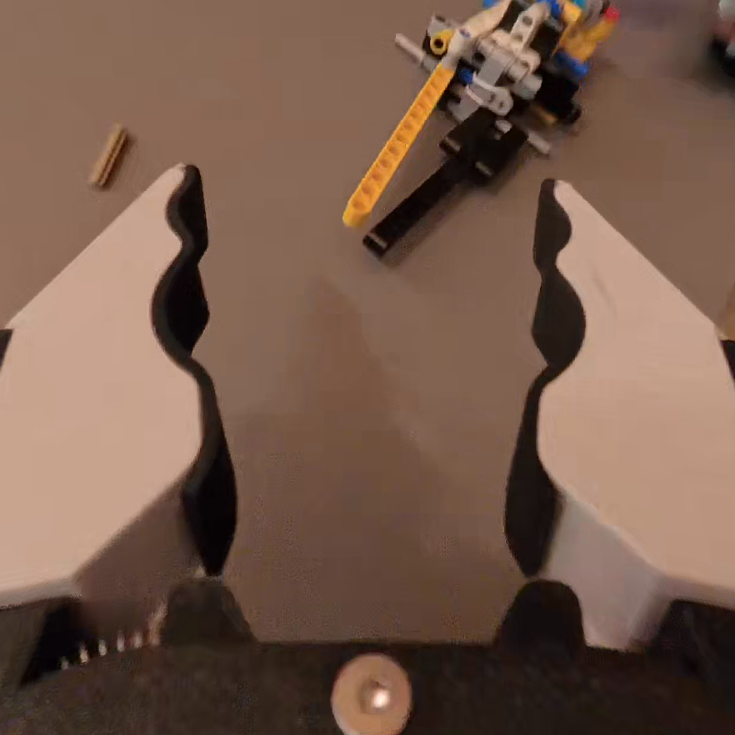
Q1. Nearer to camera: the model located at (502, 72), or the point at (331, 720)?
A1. point at (331, 720)

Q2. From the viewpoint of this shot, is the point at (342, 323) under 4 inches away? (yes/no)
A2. No

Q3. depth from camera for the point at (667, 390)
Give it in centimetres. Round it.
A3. 8

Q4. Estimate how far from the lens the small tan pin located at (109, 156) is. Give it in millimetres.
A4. 205

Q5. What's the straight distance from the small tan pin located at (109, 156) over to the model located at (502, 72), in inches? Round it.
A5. 6

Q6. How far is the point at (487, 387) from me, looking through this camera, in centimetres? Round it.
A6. 22

